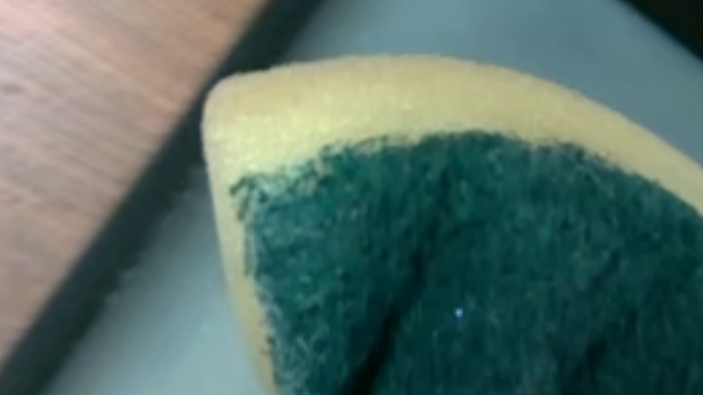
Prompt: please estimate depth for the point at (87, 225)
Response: 250 millimeters

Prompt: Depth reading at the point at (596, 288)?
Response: 75 millimeters

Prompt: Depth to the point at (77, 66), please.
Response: 251 millimeters

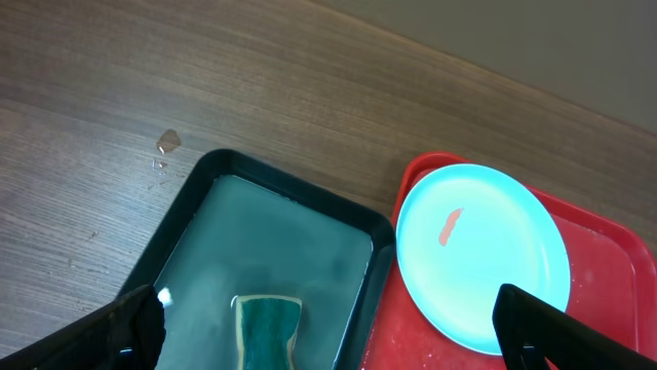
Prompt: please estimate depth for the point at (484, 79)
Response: 439 millimeters

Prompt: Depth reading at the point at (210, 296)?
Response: 285 millimeters

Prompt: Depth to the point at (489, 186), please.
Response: 368 millimeters

